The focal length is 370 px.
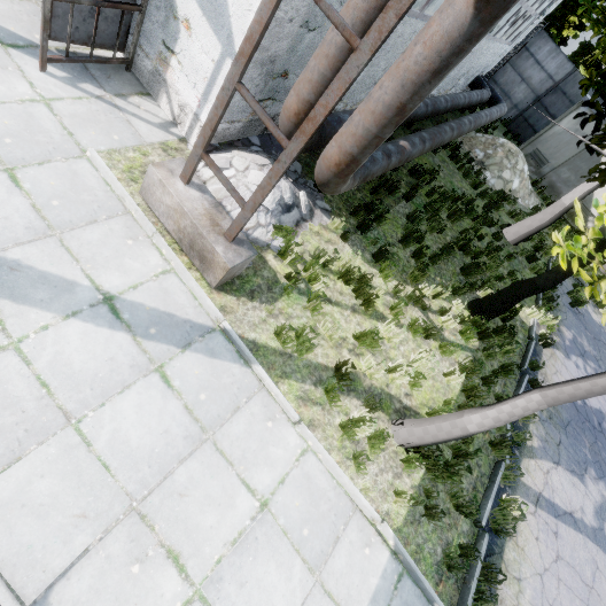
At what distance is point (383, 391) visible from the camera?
620 cm

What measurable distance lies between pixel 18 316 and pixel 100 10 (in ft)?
16.0

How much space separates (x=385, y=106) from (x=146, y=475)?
200 inches

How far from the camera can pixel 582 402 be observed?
10.5m

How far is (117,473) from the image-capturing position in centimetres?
352

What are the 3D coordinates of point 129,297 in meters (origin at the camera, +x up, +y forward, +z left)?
(0.06, 4.36, 2.13)

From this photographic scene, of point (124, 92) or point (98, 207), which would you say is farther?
point (124, 92)

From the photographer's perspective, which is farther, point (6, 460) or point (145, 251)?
point (145, 251)

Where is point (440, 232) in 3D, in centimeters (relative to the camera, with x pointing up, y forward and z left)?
(189, 1005, -364)

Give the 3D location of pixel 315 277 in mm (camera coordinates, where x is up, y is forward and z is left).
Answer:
(435, 6164, -186)

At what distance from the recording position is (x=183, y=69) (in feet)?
18.3

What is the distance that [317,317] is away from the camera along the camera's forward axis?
20.0 ft

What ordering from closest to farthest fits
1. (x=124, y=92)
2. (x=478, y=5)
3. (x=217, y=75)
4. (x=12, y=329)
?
(x=12, y=329) < (x=478, y=5) < (x=217, y=75) < (x=124, y=92)

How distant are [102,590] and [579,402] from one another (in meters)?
11.7

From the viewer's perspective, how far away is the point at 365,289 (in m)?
6.75

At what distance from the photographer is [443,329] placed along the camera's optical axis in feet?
26.7

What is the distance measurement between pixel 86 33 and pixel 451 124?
955 cm

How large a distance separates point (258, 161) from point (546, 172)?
18302 mm

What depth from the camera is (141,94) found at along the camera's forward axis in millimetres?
6053

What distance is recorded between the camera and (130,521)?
134 inches

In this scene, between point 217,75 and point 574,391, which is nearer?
point 574,391

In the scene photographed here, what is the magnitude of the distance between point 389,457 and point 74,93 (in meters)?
7.21

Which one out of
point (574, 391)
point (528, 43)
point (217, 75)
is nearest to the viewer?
point (574, 391)
